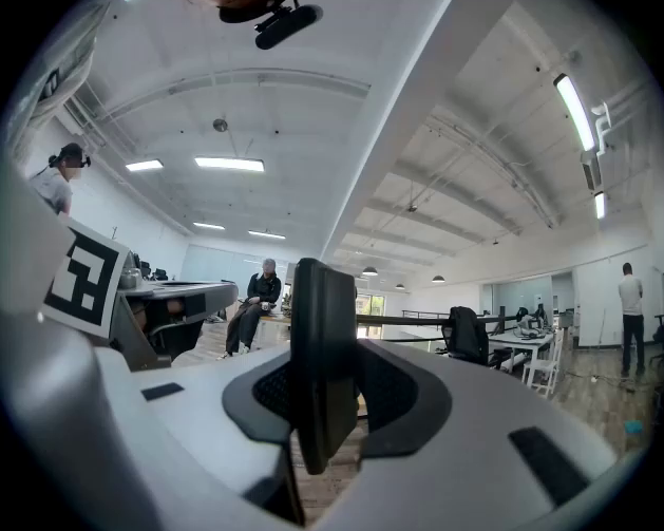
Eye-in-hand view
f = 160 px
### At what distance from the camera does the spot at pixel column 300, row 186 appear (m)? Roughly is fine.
~3.8 m

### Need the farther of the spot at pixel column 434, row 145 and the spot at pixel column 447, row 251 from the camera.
the spot at pixel column 447, row 251

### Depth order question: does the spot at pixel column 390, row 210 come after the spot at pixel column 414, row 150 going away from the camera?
yes

